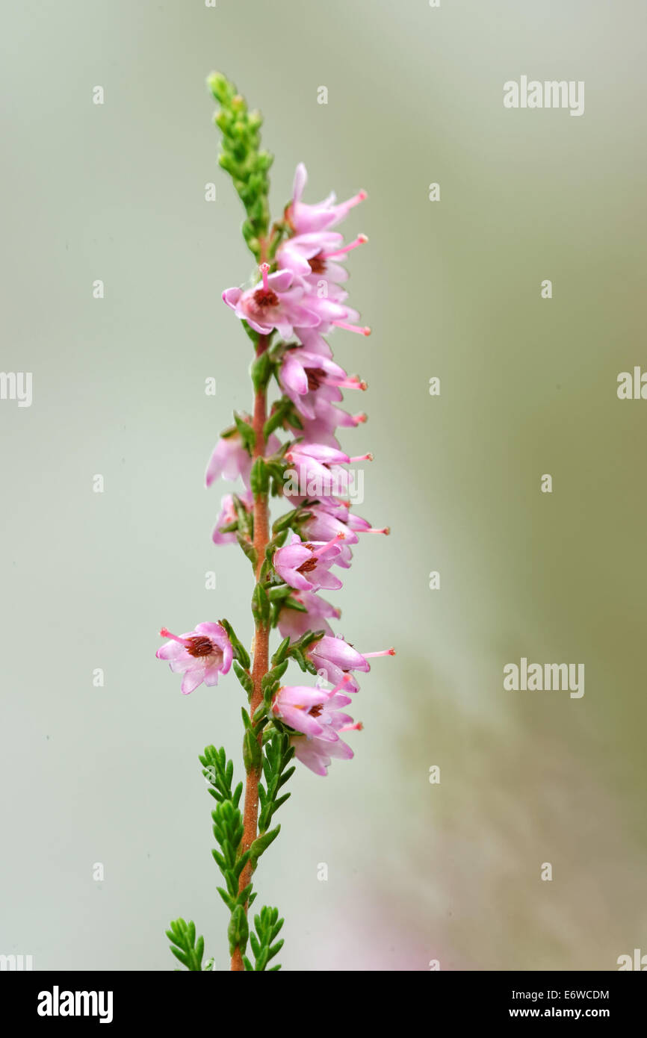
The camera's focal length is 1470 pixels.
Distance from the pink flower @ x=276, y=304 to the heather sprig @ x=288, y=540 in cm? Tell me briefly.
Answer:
1.4cm or so.
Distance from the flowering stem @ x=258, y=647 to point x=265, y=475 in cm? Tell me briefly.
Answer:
1.0cm or so.
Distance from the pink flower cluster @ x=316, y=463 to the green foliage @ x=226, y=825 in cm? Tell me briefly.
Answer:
2.1cm or so.
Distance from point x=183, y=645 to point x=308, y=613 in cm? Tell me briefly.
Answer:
0.8cm or so.
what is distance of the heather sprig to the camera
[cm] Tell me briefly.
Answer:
The heather sprig sits about 8.3cm away.
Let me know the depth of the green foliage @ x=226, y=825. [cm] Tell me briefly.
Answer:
That's 8.3cm.
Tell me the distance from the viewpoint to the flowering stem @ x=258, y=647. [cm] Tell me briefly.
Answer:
Around 8.3cm.
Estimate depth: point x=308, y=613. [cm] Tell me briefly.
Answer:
I'd estimate 8.4cm.
